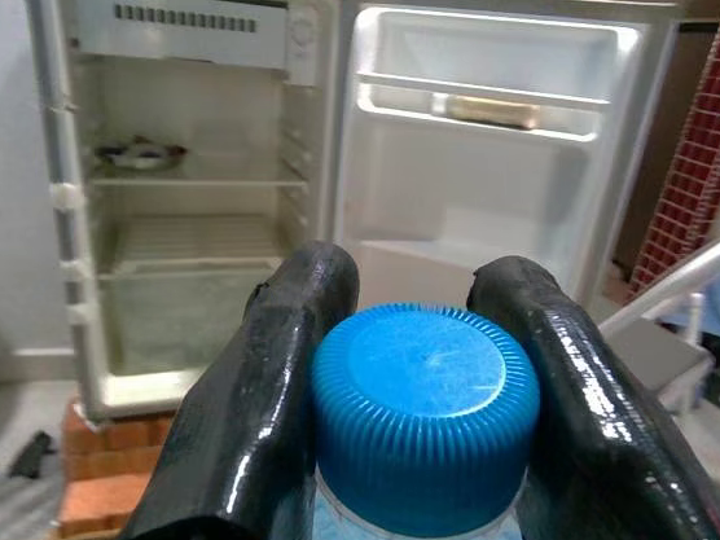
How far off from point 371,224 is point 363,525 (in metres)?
0.808

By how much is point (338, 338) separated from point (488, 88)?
0.680 meters

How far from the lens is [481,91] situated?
68.6 centimetres

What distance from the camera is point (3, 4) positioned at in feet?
3.299

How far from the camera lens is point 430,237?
845mm

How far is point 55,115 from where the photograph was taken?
28.99 inches

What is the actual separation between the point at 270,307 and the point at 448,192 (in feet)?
2.503

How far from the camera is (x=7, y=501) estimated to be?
1.027m

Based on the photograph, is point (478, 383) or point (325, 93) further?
point (325, 93)

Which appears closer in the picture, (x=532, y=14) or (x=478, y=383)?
(x=478, y=383)

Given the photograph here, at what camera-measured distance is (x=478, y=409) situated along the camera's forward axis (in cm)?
6.2

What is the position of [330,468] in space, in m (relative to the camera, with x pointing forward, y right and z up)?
(0.066, -0.004, -0.025)

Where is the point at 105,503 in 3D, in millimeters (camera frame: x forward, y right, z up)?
(975, -471, -431)

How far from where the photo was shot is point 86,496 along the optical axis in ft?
3.229

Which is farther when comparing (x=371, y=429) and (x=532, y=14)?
(x=532, y=14)

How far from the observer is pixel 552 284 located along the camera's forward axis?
8.2cm

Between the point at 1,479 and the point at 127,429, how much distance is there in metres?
0.315
